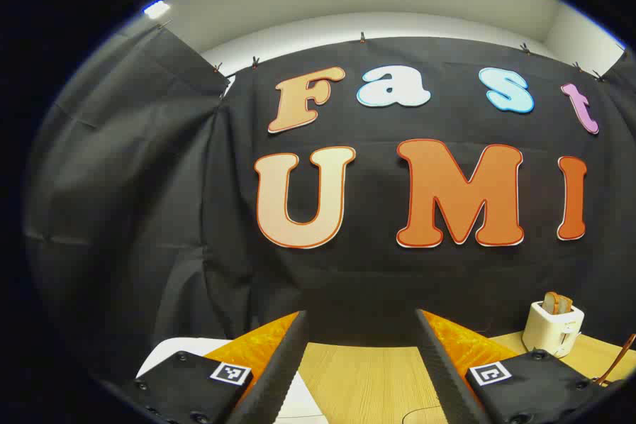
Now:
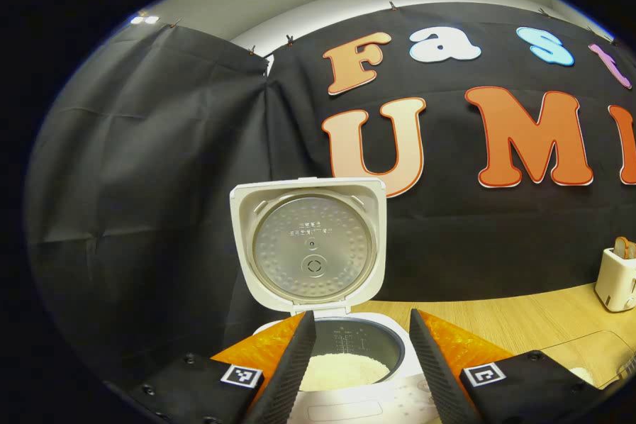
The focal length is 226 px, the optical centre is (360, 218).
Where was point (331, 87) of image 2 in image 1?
[272, 124]
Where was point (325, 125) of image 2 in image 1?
[257, 165]
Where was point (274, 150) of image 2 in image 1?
[209, 183]
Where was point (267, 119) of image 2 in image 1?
[209, 148]
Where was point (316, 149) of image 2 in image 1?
[248, 188]
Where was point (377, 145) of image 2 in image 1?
[301, 194]
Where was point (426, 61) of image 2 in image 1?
[370, 105]
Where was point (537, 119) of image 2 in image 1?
[470, 176]
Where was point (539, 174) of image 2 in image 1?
[462, 234]
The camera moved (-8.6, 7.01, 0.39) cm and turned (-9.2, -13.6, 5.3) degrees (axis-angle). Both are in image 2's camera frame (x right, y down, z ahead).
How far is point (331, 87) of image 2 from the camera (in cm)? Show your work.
In image 1: (272, 124)
Lens distortion: too large to triangulate
Depth ≈ 73.1 cm
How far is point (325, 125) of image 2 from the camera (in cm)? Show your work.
In image 1: (257, 165)
Lens distortion: too large to triangulate
Depth ≈ 73.9 cm
